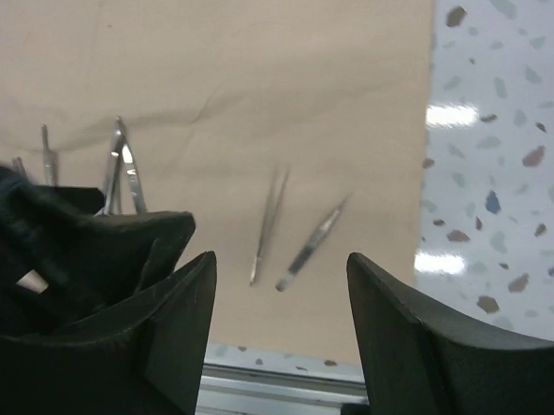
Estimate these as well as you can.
(1) From this vantage point, how far off is the spot at pixel [535, 186]? Round it. Answer in a sentence.
Solution: The spot at pixel [535, 186] sits 33 centimeters from the camera.
(2) Which is farther away in this picture, the spot at pixel [123, 404] or the spot at pixel [30, 164]? Answer in a sentence.
Solution: Of the spot at pixel [123, 404] and the spot at pixel [30, 164], the more distant from the viewpoint is the spot at pixel [30, 164].
(3) Give an estimate of the distance between the spot at pixel [30, 164] and the spot at pixel [380, 277]. Round it. Answer in a sentence.
Solution: distance from the spot at pixel [30, 164] to the spot at pixel [380, 277] is roughly 46 centimeters
(4) Does the spot at pixel [271, 252] lie farther from the camera than the spot at pixel [380, 277]?
Solution: yes
(5) Please verify whether the lens is less than 63 centimeters from the spot at pixel [334, 19].
Solution: yes
(6) Tell me the distance from the viewpoint to the spot at pixel [350, 52]. Round it. Answer in a sentence.
Solution: Along the camera's viewing axis, the spot at pixel [350, 52] is 35 centimeters out.
